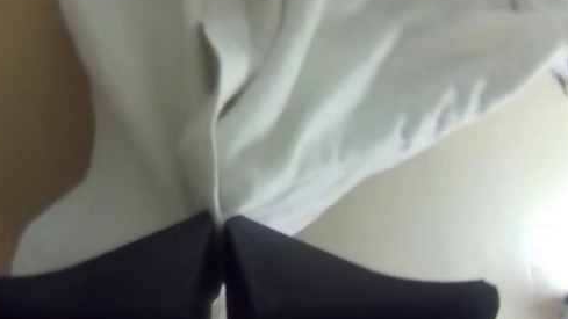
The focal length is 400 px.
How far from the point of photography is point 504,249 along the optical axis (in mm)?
394

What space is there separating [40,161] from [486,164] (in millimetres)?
393

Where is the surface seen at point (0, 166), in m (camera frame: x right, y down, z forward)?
(-0.139, 0.007, 0.163)

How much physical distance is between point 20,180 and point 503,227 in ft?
1.46

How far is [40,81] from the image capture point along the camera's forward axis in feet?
0.58

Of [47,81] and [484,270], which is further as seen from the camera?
[484,270]

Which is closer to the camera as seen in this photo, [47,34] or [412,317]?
[412,317]

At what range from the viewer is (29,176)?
17.1cm

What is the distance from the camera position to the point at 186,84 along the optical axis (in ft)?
0.58

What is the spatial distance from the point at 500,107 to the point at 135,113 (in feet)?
1.33

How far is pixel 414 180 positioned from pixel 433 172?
0.098 ft

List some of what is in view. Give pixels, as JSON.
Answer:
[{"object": "shirt", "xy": [292, 30]}]

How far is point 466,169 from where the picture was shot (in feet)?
1.18

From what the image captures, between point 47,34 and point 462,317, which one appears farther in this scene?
point 47,34

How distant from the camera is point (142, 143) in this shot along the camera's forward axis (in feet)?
0.56

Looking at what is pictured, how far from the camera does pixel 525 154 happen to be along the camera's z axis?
44.6 cm

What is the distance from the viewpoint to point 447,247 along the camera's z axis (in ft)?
1.08

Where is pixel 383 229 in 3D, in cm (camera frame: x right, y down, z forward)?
(7.4, 5.2, 28.7)
